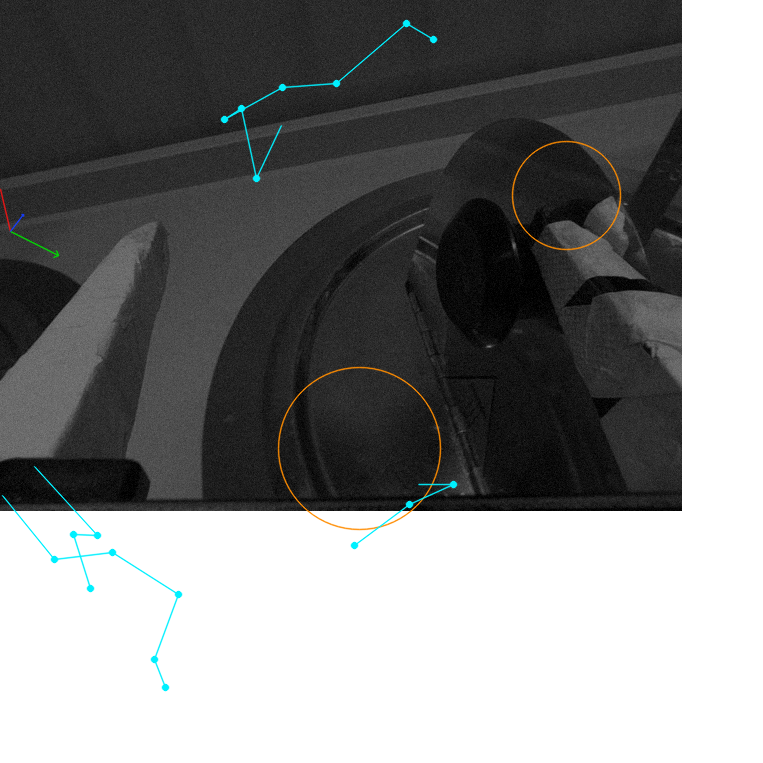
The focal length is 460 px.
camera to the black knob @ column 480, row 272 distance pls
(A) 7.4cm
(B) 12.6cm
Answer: B
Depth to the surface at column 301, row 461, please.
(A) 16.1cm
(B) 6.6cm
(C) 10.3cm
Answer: A
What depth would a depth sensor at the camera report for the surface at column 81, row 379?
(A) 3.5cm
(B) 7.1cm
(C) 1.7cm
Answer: B
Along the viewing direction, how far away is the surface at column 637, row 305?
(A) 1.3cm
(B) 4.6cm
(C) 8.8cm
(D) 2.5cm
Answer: C
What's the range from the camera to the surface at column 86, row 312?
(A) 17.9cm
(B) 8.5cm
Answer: B
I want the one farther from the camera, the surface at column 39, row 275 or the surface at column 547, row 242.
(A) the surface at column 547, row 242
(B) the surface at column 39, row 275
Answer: B
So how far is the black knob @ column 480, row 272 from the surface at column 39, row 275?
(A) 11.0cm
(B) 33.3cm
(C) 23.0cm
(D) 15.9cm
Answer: C
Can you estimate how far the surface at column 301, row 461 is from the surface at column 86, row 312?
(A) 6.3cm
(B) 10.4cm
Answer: B
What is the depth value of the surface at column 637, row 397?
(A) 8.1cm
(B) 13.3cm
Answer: A
